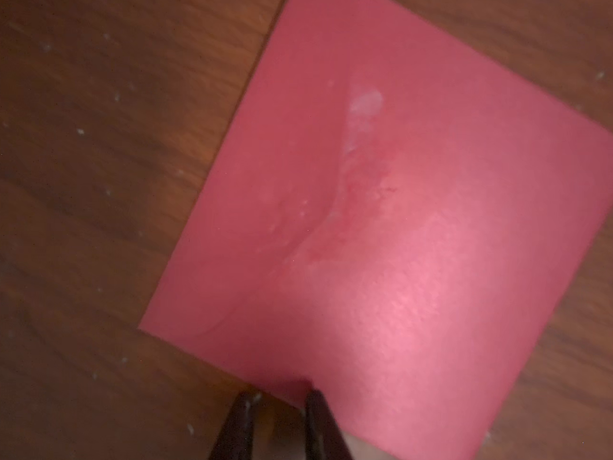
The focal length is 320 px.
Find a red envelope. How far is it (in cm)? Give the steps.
Pixel: (385, 223)
Edges: (224, 140), (547, 318)
Size in pixels = √((547 - 224)² + (318 - 140)²) = 369 px
Physical size ≈ 11.1 cm
Depth = focal length · physical size / size in pixels = 320 · 11.1 / 369 = 9.6 cm
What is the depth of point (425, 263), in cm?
9.7
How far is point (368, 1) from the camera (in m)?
0.092
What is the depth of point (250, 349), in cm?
9.6
